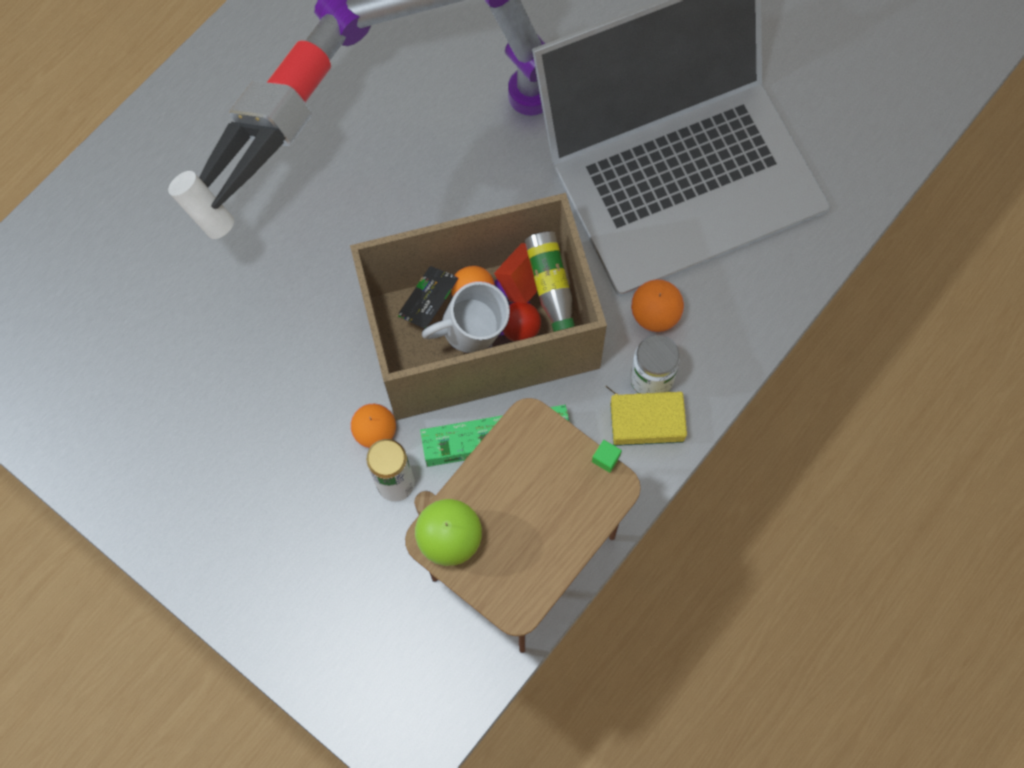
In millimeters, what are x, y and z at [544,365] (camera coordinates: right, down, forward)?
(44, -25, 1867)

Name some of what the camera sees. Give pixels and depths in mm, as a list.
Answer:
- mug (473, 318): 1848 mm
- jar (654, 365): 1837 mm

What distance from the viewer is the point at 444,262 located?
1934 millimetres

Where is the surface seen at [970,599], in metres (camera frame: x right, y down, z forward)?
(0.862, 0.405, 2.565)

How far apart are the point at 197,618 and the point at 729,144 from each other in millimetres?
1029

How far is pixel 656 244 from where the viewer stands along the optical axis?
6.538ft

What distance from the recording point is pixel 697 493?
2.64 metres

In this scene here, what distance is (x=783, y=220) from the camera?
2003 millimetres

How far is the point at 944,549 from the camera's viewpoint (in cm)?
259.6

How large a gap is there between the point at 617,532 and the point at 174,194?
2.409ft

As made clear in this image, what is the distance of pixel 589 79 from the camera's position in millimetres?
1943

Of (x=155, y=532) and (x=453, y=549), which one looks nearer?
(x=453, y=549)

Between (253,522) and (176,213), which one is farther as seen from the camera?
(176,213)

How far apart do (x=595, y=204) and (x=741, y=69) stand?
0.990 ft

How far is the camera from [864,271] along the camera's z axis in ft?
9.13

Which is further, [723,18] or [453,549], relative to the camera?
[723,18]

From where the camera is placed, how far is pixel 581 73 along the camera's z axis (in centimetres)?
193.0

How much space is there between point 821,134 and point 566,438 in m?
0.73
